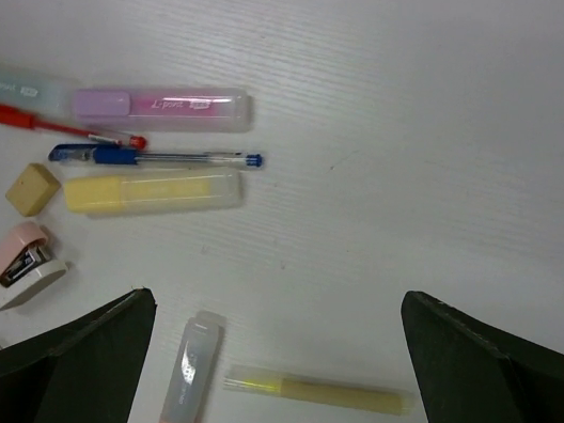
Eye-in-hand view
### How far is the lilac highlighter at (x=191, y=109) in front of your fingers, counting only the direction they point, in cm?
14.6 cm.

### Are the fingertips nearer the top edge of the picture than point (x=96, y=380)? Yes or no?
Yes.

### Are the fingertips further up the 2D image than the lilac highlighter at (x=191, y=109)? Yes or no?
No.

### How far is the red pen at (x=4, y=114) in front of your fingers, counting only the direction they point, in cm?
17.0 cm.

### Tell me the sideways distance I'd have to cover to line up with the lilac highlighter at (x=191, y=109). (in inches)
Left by 2.0 in.

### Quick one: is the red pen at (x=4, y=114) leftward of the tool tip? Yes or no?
Yes.

